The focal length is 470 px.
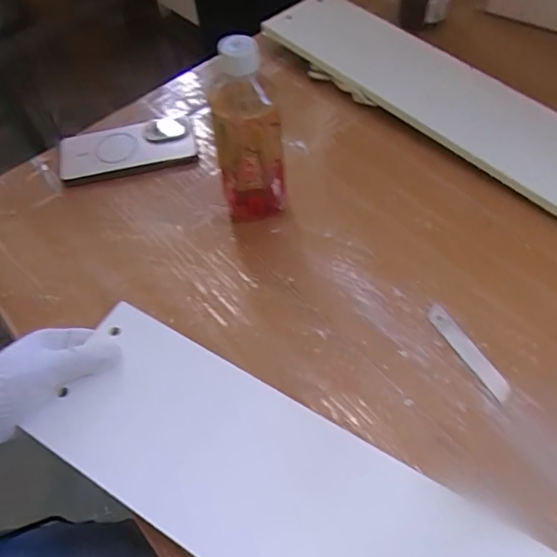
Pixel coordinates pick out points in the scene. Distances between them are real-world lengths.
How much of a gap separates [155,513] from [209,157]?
0.392 metres

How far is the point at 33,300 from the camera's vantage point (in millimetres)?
473

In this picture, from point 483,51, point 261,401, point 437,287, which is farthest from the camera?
point 483,51

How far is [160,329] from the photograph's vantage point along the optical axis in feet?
1.367

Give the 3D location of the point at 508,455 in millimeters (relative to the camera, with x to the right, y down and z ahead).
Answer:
(180, 139, 367)

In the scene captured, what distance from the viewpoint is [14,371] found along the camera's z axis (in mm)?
360

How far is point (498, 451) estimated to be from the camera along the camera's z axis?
1.216 ft

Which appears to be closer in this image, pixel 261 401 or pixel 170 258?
pixel 261 401

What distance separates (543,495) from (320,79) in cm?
52.3

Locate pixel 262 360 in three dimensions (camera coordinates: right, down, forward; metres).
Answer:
(-0.015, 0.077, 0.437)

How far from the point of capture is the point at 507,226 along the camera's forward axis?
1.652 ft

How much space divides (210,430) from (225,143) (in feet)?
0.817

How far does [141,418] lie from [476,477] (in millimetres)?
268

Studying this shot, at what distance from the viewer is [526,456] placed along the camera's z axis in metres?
0.365

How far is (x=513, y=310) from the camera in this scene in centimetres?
44.4

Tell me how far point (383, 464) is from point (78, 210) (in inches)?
16.69

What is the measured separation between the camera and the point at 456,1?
2.166ft

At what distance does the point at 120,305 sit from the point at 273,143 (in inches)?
8.02

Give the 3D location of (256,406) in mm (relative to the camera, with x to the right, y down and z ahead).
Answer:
(-18, 106, 386)

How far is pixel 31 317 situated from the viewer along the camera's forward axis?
1.528 ft

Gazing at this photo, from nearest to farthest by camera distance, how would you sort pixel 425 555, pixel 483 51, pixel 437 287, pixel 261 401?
pixel 425 555, pixel 261 401, pixel 437 287, pixel 483 51

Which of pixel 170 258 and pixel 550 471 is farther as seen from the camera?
pixel 170 258

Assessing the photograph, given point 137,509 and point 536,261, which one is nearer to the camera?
point 137,509
